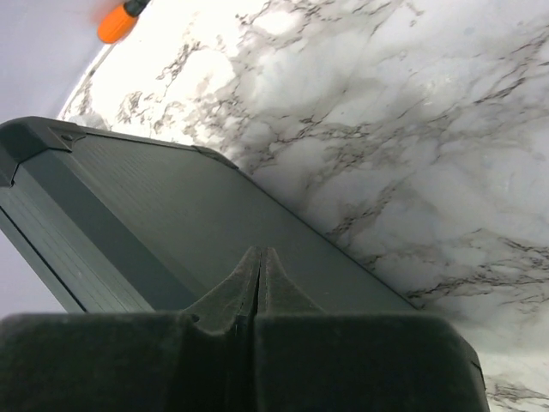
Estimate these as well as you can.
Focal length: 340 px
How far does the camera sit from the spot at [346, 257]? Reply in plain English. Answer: The camera sees the spot at [346, 257] at a depth of 35.0 cm.
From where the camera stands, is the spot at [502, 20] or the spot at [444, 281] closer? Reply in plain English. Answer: From the camera's viewpoint, the closer of the spot at [502, 20] and the spot at [444, 281] is the spot at [502, 20].
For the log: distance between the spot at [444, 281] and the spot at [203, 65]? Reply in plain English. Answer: Going straight from the spot at [444, 281] to the spot at [203, 65] covers 33.5 cm.
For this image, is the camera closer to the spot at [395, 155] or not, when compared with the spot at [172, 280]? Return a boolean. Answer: false
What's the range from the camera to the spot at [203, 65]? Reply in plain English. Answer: The camera is separated from the spot at [203, 65] by 37.8 cm.
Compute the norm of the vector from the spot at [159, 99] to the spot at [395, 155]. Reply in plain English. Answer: The 3D distance between the spot at [159, 99] and the spot at [395, 155] comes to 32.4 cm.
